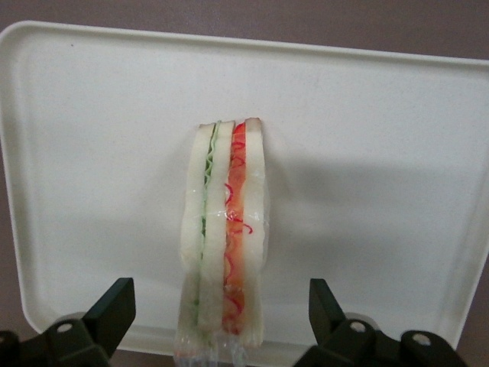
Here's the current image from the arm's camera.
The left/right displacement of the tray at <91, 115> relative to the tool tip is 10.7 centimetres to the left.
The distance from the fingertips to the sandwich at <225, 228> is 2.9 centimetres.
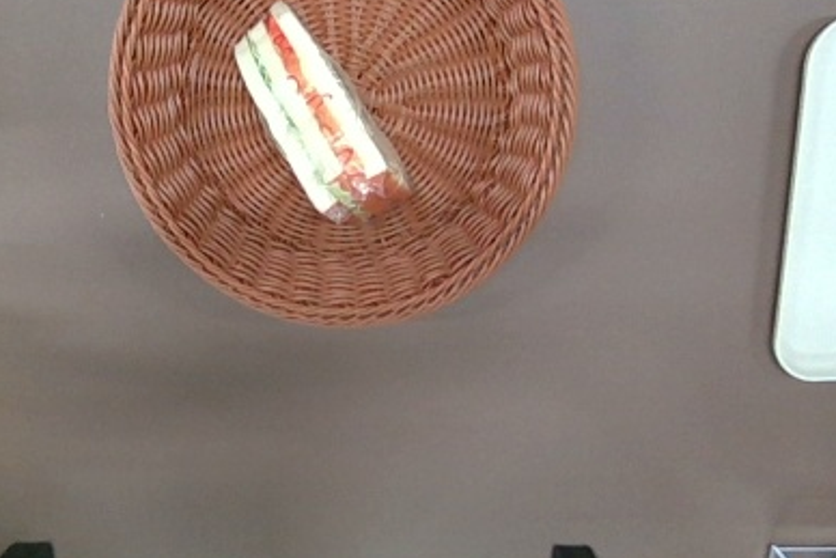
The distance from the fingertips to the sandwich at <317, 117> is 35.6 centimetres.
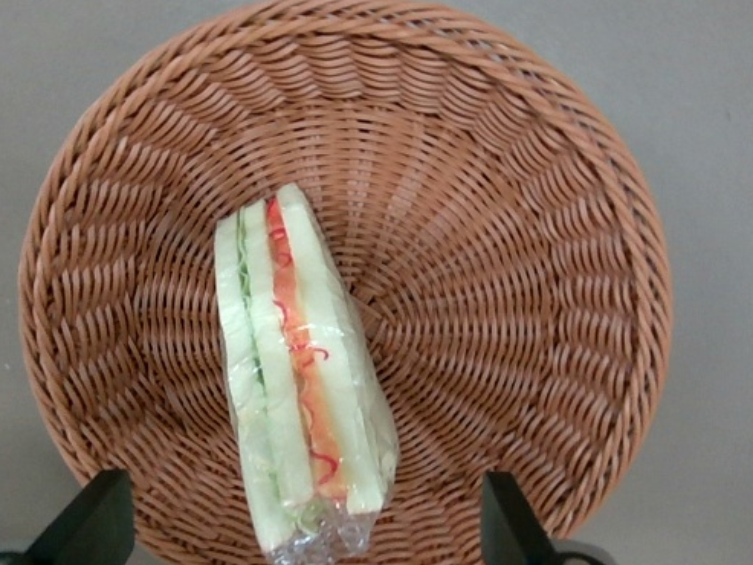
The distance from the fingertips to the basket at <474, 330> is 16.1 centimetres.
